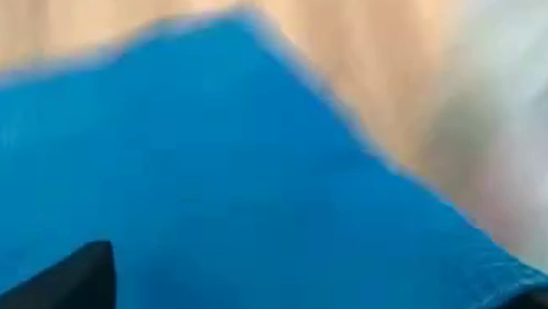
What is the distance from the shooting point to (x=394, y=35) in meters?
0.399

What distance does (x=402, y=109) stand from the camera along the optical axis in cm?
38.5

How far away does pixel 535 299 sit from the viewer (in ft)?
0.260

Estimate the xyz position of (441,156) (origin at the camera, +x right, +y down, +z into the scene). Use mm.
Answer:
(114, 2, 376)

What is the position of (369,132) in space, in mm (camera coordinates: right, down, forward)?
(65, -15, 378)

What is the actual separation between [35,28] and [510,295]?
39.1cm

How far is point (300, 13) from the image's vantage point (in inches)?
15.77

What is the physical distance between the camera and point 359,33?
398mm

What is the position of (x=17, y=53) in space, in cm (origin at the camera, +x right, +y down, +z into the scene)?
(-19.2, -7.6, 38.2)

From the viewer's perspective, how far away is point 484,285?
3.54 inches

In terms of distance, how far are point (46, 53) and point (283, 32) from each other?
0.578 ft

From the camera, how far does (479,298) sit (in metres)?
0.092

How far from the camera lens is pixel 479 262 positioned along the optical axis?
9.5 cm

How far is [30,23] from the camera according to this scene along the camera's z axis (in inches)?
15.30
